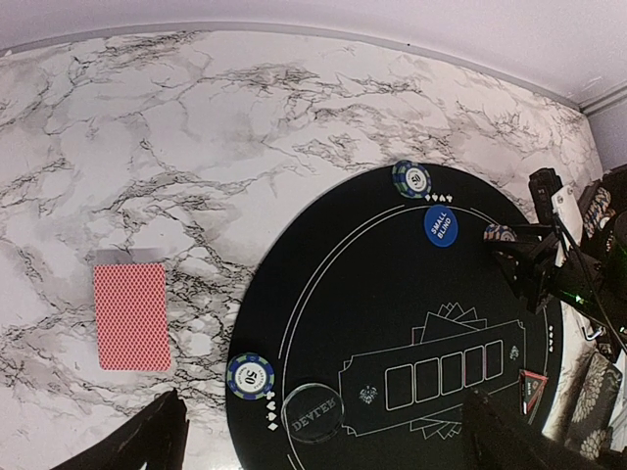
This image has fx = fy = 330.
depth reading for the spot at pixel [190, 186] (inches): 11.3
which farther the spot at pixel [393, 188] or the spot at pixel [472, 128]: spot at pixel [472, 128]
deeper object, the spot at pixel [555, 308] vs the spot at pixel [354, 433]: spot at pixel [555, 308]
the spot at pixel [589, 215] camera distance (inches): 17.2
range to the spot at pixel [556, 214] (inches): 10.3
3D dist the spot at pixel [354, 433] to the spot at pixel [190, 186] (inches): 11.3
